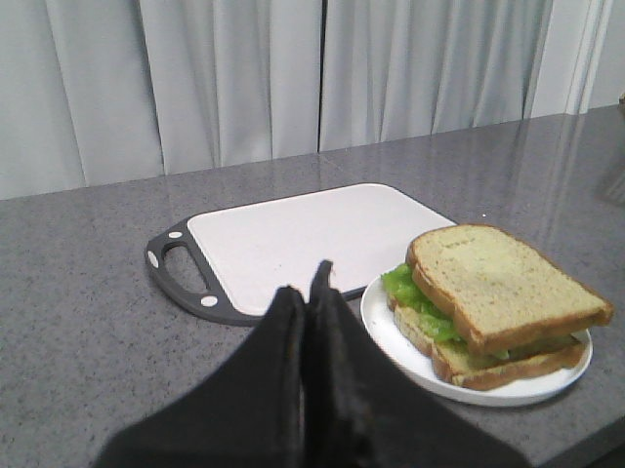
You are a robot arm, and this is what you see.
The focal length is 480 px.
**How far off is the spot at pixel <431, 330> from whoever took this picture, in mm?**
373 millimeters

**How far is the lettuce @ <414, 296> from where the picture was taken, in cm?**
41 centimeters

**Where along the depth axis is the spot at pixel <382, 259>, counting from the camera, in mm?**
516 millimeters

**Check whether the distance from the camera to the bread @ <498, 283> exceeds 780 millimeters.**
no

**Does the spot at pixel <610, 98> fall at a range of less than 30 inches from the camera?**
no

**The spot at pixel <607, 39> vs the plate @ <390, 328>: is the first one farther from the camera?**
yes

